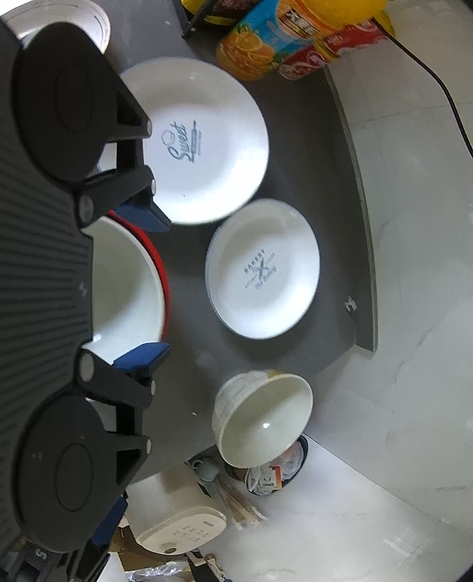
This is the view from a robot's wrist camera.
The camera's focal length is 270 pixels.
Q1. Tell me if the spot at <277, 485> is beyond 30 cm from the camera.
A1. Yes

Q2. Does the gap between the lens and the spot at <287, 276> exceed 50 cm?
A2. No

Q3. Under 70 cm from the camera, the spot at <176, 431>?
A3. Yes

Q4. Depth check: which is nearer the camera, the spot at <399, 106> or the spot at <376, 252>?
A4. The spot at <399, 106>

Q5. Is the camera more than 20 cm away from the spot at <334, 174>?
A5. Yes

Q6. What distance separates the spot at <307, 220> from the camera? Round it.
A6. 39 cm

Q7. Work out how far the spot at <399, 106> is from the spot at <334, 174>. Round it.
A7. 17 cm

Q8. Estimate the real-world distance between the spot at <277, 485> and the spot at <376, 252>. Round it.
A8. 67 cm

